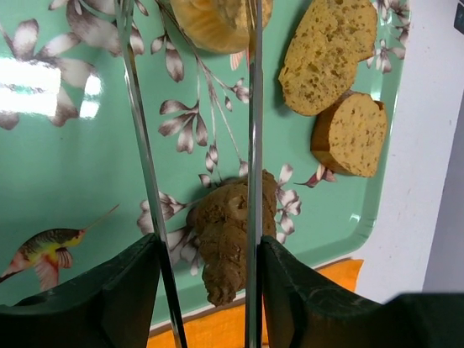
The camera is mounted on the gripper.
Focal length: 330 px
**If this photo were mirrored left to right, would the part of the green tray near (43, 176) end up on the right half?**
Yes

**If the robot turned its wrist camera as little as possible so that the green tray near (43, 176) just slipped out of view, would it turn left or right?**
Right

